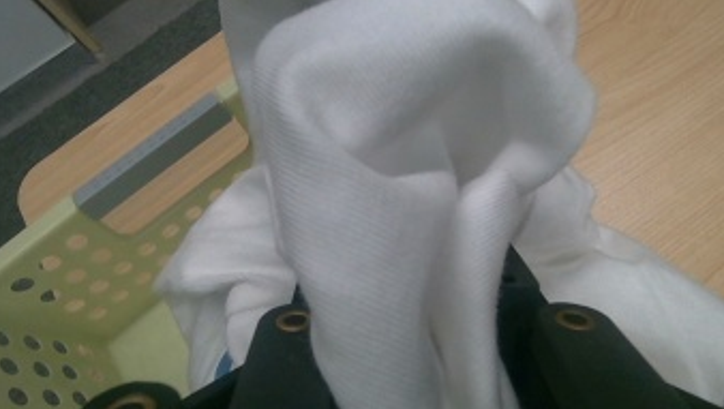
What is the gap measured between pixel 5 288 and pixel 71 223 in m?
0.040

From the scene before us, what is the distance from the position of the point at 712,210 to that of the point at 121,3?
1.595 metres

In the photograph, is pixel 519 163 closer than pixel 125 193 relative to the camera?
Yes

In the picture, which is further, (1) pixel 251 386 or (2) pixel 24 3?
(2) pixel 24 3

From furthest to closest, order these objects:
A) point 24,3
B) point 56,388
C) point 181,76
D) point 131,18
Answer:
point 131,18 → point 24,3 → point 181,76 → point 56,388

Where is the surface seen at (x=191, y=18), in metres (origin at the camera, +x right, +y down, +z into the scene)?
(-0.475, -0.519, 1.307)

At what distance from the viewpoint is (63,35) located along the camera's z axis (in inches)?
48.72

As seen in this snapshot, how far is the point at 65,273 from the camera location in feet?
0.709

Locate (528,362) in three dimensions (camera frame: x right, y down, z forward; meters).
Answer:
(0.027, 0.025, 0.074)

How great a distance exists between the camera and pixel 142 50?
1.290 meters

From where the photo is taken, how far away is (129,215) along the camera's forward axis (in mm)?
245

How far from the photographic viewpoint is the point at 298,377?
0.063 m

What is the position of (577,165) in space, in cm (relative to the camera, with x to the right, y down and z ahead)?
(11.6, -2.1, 25.0)

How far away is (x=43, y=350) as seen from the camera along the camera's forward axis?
0.211m

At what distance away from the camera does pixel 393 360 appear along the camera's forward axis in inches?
2.48

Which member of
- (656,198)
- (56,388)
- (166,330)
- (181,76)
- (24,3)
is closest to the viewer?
(56,388)

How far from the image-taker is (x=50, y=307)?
22.1 cm

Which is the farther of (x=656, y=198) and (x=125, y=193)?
(x=656, y=198)

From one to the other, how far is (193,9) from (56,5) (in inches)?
13.12

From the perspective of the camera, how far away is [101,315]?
0.245m

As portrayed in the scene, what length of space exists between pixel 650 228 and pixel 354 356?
0.721ft

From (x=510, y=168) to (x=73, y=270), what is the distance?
0.217m
